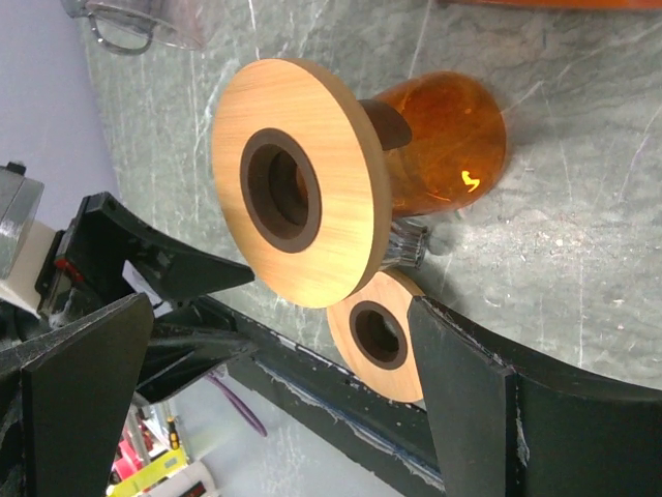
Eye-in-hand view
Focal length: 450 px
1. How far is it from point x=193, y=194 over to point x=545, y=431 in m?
~0.58 m
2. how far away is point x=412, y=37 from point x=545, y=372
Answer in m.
Around 0.27 m.
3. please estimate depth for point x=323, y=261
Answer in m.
That's 0.21 m.
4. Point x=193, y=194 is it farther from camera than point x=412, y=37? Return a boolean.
True
